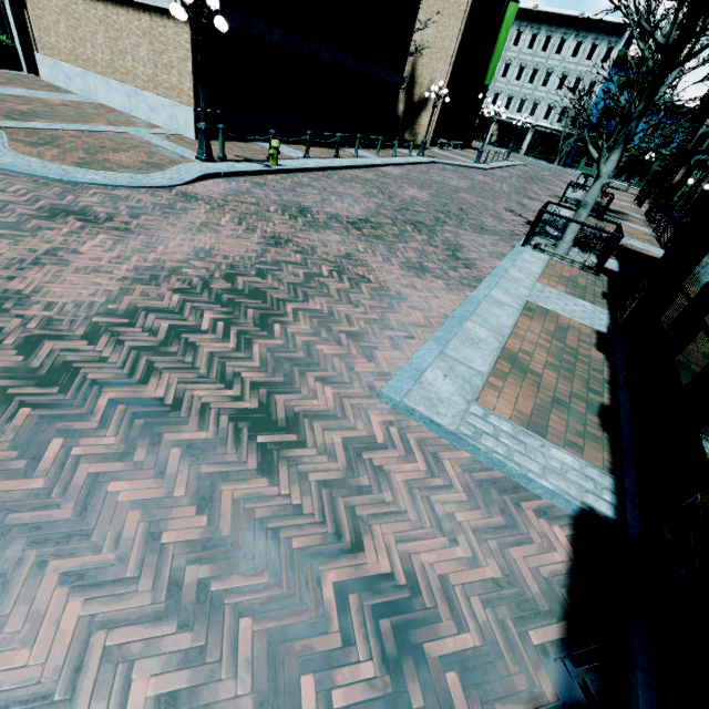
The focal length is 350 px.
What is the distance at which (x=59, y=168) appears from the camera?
7.29 metres

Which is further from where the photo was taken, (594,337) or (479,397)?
(594,337)

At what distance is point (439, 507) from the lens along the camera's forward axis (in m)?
3.01

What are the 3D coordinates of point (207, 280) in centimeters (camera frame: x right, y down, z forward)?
(-213, -107, 513)

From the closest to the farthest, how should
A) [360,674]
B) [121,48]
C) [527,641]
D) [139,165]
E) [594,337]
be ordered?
1. [360,674]
2. [527,641]
3. [594,337]
4. [139,165]
5. [121,48]

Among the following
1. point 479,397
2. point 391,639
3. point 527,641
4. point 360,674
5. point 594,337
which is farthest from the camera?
point 594,337

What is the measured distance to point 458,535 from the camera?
2.85m

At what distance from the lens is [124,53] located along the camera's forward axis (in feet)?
39.3

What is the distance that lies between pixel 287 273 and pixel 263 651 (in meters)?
4.92

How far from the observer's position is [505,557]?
2791mm

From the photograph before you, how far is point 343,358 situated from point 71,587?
10.0 feet

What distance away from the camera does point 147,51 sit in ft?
37.5

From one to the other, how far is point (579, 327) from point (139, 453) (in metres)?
6.86

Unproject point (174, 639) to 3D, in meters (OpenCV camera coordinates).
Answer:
(-1.02, 1.61, 2.00)

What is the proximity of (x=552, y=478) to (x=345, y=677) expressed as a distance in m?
2.44

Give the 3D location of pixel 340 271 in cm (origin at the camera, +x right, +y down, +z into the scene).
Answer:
(-25, -147, 633)

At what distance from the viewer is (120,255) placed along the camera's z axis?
17.0ft

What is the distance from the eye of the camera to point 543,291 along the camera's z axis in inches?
288

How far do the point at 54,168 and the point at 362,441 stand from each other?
8.63 m

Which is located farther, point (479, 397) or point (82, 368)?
point (479, 397)

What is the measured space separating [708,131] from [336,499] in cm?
3646

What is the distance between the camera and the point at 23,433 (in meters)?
2.76
